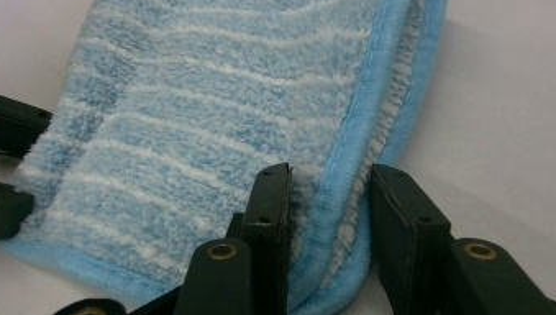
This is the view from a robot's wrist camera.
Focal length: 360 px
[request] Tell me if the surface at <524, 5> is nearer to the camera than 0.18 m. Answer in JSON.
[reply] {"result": true}
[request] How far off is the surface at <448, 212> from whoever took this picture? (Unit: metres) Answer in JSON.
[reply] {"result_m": 0.107}
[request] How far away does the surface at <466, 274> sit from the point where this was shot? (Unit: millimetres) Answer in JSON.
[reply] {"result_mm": 56}
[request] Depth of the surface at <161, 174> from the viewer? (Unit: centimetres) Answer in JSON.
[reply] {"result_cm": 11.3}
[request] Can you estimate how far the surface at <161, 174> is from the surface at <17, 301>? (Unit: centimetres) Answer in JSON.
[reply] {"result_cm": 7.7}
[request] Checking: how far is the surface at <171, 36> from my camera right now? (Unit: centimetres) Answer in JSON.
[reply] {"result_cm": 15.4}
